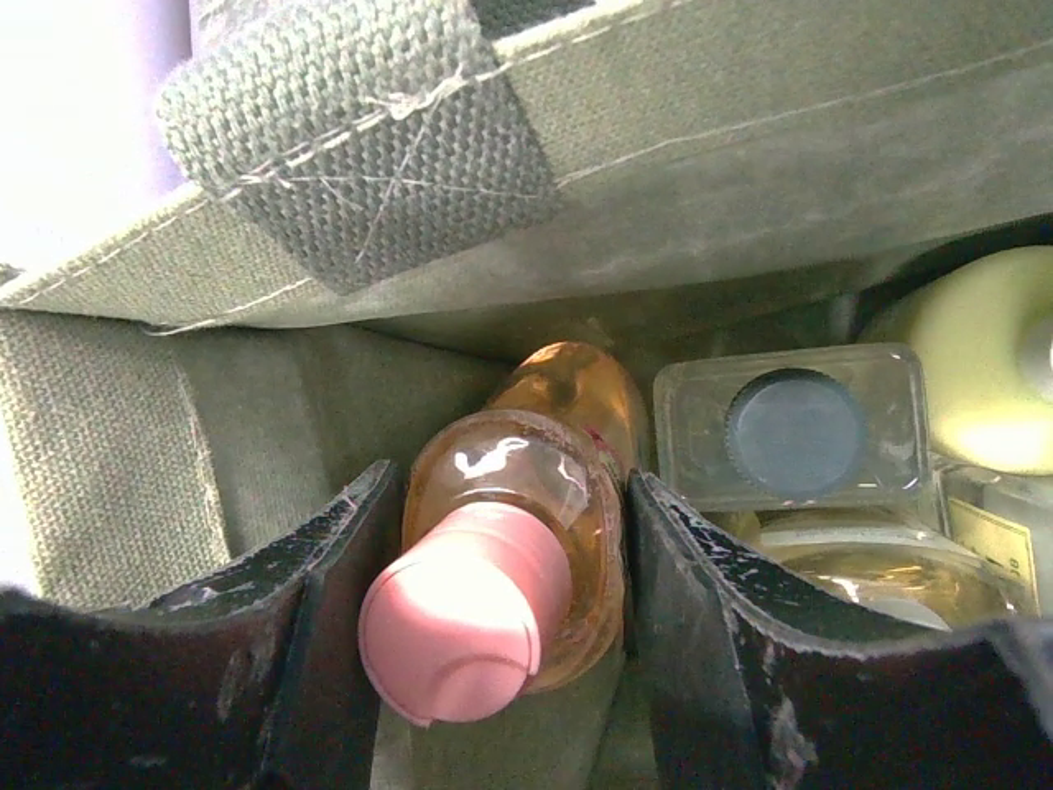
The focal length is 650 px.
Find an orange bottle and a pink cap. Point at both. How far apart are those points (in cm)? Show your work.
Orange bottle: pixel (499, 604), depth ≈ 9.3 cm
Pink cap: pixel (458, 618), depth ≈ 9.4 cm
Gap across the image ≈ 0.7 cm
Depth gap = 9.4 − 9.3 = 0.1 cm
Straight-line distance = √(gap across the image² + depth gap²) = √(0.7² + 0.1²) = 0.7 cm
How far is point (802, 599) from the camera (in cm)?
8.1
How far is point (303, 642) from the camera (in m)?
0.081
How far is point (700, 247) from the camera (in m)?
0.129
